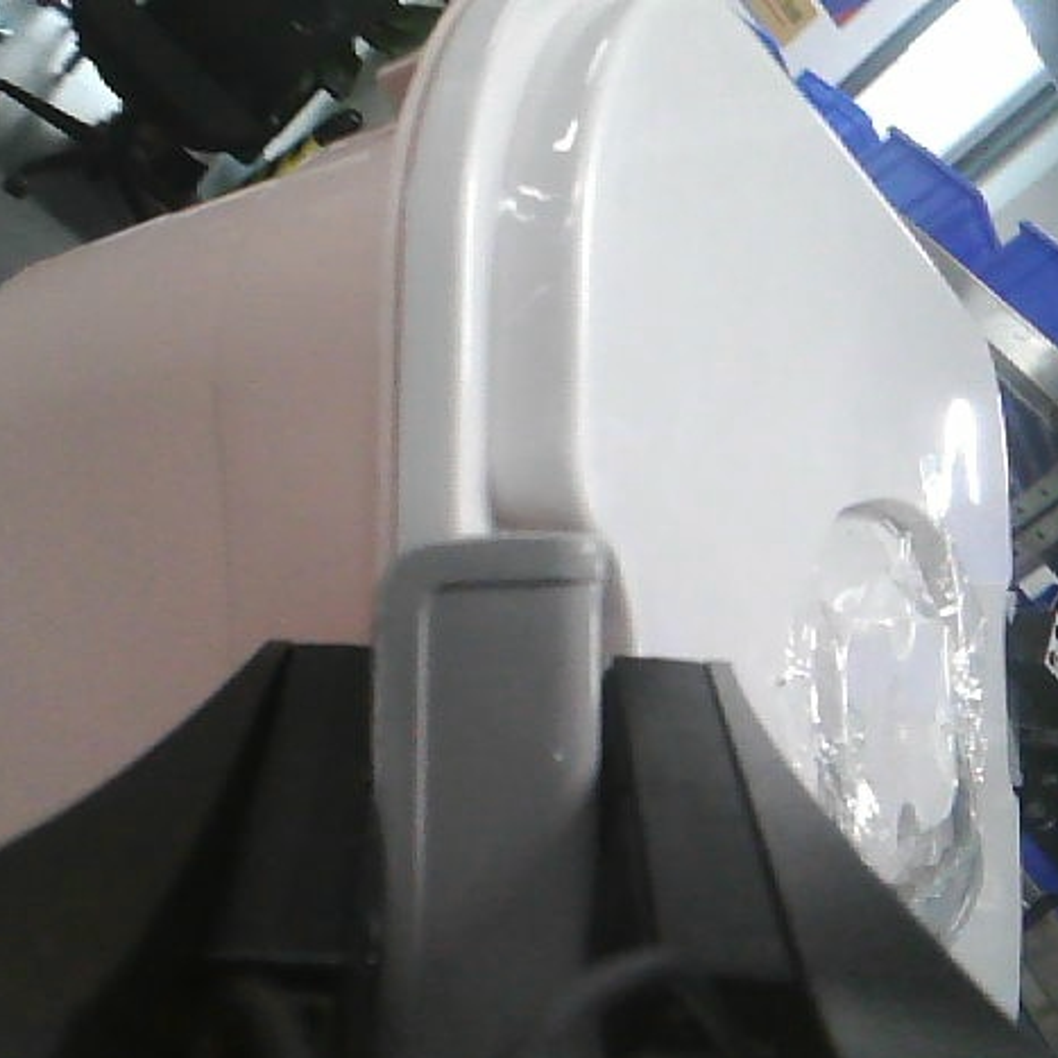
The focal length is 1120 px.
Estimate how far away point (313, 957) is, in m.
0.076
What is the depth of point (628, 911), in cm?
8.1
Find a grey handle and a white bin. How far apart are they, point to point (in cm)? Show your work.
Grey handle: pixel (488, 683), depth: about 9.9 cm
White bin: pixel (159, 499), depth: about 30.8 cm
Gap across the image: about 8.9 cm
Depth gap = 30.8 - 9.9 = 20.9 cm
Straight-line distance = sqrt(gap across the image^2 + depth gap^2) = sqrt(8.9^2 + 20.9^2) = 22.7 cm
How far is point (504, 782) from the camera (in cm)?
9.4
